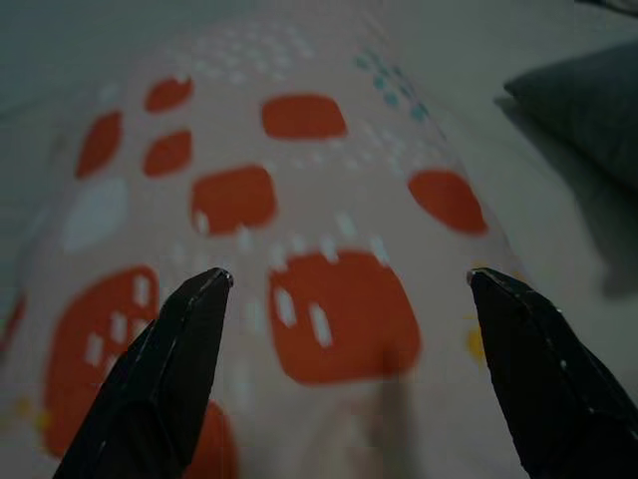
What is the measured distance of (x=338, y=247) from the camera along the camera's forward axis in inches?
8.46

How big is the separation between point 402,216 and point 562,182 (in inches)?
9.69

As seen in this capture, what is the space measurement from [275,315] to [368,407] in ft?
0.19

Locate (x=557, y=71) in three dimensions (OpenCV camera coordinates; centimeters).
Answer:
(23.1, -16.6, 39.4)

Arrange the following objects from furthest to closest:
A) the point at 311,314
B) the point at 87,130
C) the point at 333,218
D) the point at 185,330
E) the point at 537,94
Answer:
the point at 537,94
the point at 87,130
the point at 333,218
the point at 311,314
the point at 185,330

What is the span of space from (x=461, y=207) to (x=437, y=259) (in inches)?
2.03

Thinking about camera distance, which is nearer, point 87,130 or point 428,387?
point 428,387

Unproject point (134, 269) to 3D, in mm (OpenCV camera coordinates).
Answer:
(-105, 16, 229)

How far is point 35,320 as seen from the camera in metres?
0.23

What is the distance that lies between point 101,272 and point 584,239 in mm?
373

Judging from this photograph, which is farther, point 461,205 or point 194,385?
point 461,205

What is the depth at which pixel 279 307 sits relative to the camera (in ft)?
0.64

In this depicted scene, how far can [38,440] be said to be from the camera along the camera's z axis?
186 mm

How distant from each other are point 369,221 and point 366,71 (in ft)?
0.56

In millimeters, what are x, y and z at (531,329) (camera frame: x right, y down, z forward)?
(41, 17, 80)

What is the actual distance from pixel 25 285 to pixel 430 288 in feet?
0.80

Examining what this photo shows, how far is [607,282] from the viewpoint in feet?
1.06

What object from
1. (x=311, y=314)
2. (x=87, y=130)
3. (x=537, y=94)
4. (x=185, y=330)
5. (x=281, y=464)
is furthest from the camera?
(x=537, y=94)

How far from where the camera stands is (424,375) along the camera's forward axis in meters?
0.17

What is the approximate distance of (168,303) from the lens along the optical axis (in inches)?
3.40

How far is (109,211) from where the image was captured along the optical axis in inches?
10.39

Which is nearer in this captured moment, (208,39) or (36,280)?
(36,280)

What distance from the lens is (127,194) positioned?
26.9 centimetres
